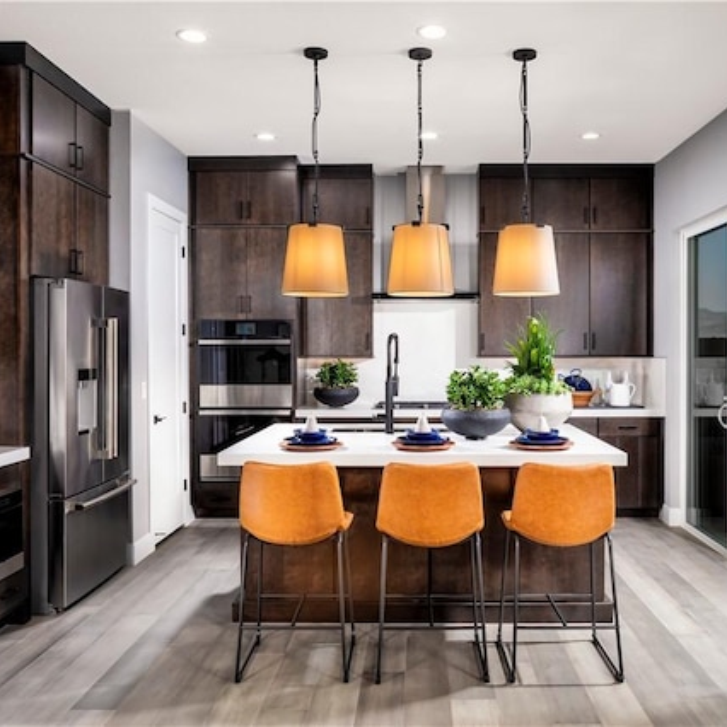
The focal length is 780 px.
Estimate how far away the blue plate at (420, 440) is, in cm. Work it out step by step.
Endpoints: (396, 443), (450, 439)
True span ≈ 25.4 cm
Apparent span = √((450 − 396)² + (443 − 439)²) = 54 px
Distance from the camera = focal length × true span / apparent span = 780 × 25.4 / 54 = 366.9 cm
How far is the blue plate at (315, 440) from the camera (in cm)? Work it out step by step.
Endpoints: (284, 441), (337, 439)
True span ≈ 25.3 cm
Apparent span = √((337 − 284)² + (441 − 439)²) = 53 px
Distance from the camera = focal length × true span / apparent span = 780 × 25.3 / 53 = 372.3 cm
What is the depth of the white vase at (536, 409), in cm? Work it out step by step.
Endpoints: (507, 407), (573, 404)
True span ≈ 33.7 cm
Apparent span = √((573 − 507)² + (407 − 404)²) = 66 px
Distance from the camera = focal length × true span / apparent span = 780 × 33.7 / 66 = 398.3 cm
